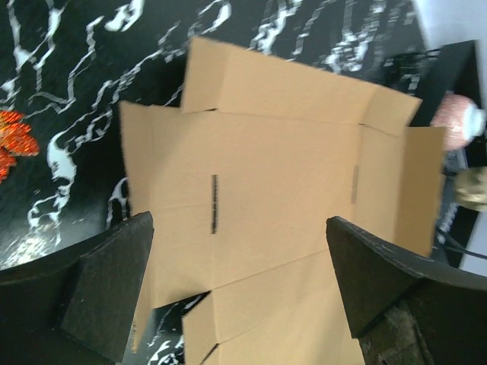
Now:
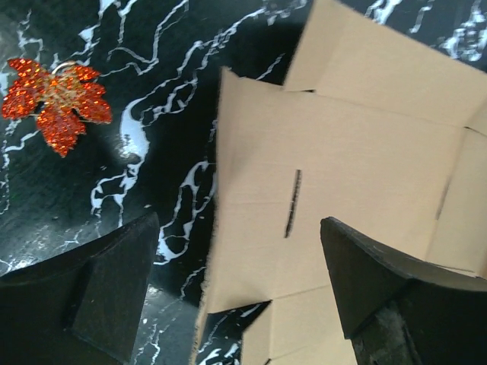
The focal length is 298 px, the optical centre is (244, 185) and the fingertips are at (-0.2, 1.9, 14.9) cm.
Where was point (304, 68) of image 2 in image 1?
[198, 93]
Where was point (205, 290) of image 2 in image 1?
[144, 287]
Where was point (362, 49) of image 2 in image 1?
[250, 73]
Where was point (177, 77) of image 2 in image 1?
[93, 112]
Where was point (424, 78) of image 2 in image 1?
[312, 89]
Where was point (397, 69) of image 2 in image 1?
[286, 84]
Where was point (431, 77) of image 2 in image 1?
[317, 88]
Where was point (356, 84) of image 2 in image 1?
[253, 100]
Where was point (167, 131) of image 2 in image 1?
[90, 155]
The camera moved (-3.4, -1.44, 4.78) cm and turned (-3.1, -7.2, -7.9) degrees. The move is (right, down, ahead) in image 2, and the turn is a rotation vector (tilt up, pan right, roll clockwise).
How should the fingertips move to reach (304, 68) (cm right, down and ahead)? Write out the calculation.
Match in image 1: (198, 93)
Lens distortion: small
Without the rotation = (198, 93) rotated by (3.1, 7.2, 7.9) degrees = (249, 73)
Shift in x = 249 - 304 = -55 px
Pixels from centre = 249 - 244 = 5 px
Depth = (focal length * move right - pixels from centre * move ahead) / shift = (298 * (-3.4) - 5 * 4.78) / (-55) = (-1013.2 - 23.9) / (-55) = -1037.1 / (-55) = 18.9 cm
Right of the camera = (x - centre x) * depth / focal length = (304 - 244) * 18.9 / 298 = 3.8 cm
Down from the camera = (y - centre y) * depth / focal length = (68 - 185) * 18.9 / 298 = -7.4 cm
From the fingertips = (right, down, depth) - fingertips = (3.8, -7.4, 18.9) - (-0.2, 1.9, 14.9) = (4.0, -9.3, 4.0) cm
Between the fingers? no
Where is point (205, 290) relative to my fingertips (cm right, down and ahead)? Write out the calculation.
Match in image 1: (144, 287)
Lens distortion: small
Without the rotation = (144, 287) rotated by (3.1, 7.2, 7.9) degrees = (174, 255)
Shift in y = 255 - 290 = -35 px
Pixels from centre = 255 - 185 = 70 px
Depth = (focal length * move down - pixels from centre * move ahead) / shift = (298 * (-1.44) - 70 * 4.78) / (-35) = (-429.12 - 334.6) / (-35) = -763.72 / (-35) = 21.8 cm
Right of the camera = (x - centre x) * depth / focal length = (205 - 244) * 21.8 / 298 = -2.9 cm
Down from the camera = (y - centre y) * depth / focal length = (290 - 185) * 21.8 / 298 = 7.7 cm
From the fingertips = (right, down, depth) - fingertips = (-2.9, 7.7, 21.8) - (-0.2, 1.9, 14.9) = (-2.7, 5.8, 6.9) cm
Between the fingers? no
